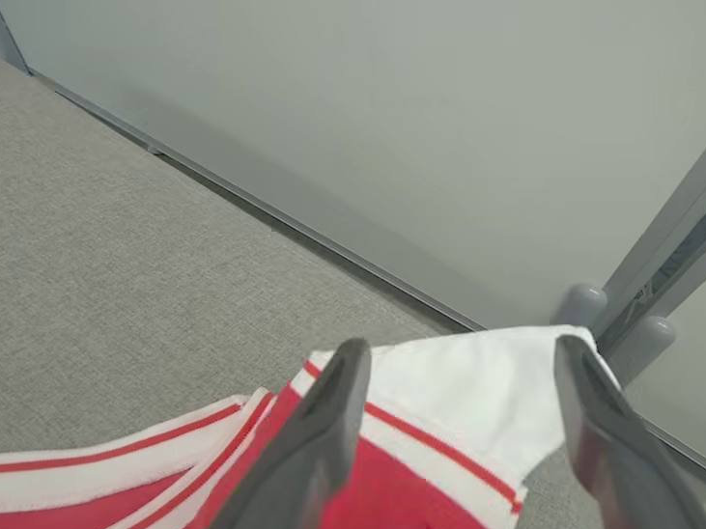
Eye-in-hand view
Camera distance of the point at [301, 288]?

289 millimetres

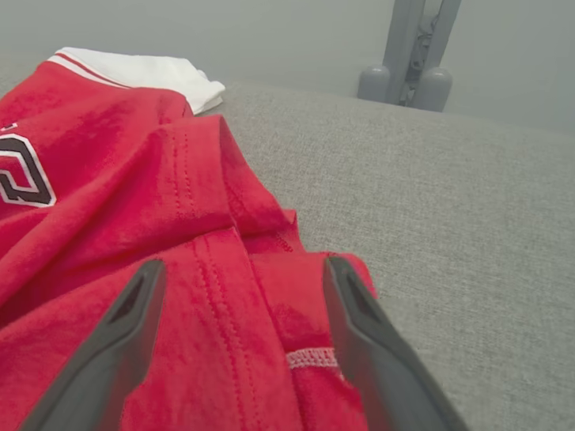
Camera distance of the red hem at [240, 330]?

119 millimetres

